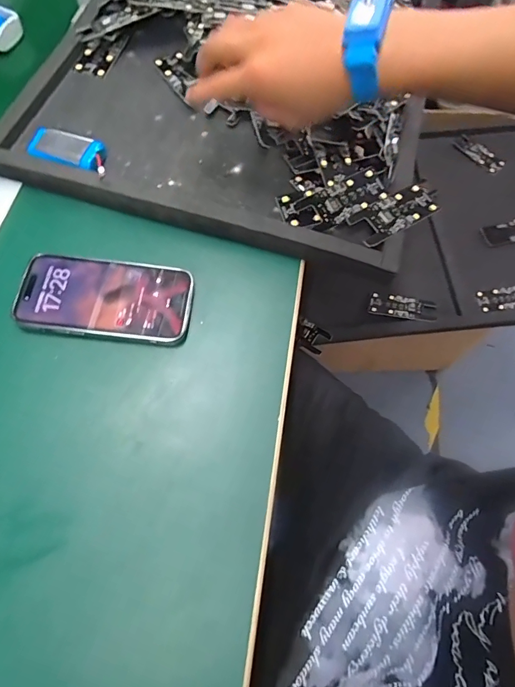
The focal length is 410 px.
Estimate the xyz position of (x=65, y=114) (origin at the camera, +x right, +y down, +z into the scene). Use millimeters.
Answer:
(-209, -251, 446)

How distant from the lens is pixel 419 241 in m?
0.631

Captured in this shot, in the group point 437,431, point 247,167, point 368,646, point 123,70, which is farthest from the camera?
point 437,431

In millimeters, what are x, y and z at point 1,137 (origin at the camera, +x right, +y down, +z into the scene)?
(-253, -205, 406)

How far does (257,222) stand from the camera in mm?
387

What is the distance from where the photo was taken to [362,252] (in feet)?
1.286

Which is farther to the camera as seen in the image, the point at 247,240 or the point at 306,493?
the point at 306,493

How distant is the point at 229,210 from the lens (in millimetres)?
391

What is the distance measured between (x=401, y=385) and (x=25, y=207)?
37.09 inches

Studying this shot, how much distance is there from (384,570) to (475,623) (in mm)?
109

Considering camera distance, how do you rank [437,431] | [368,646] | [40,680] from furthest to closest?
[437,431] → [368,646] → [40,680]

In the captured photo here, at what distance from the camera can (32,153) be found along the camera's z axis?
1.322 ft

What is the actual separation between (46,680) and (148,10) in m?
0.646

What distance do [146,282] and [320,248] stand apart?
0.164m

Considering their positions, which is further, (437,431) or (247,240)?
(437,431)

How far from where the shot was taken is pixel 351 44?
0.287m

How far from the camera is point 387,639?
35.8 cm

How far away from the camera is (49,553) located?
30.9cm

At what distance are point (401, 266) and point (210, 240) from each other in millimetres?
354

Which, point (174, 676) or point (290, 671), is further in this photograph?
point (290, 671)

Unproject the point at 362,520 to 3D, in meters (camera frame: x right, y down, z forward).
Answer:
(0.109, 0.182, 0.425)

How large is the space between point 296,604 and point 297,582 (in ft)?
0.066

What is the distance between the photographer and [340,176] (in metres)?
0.418
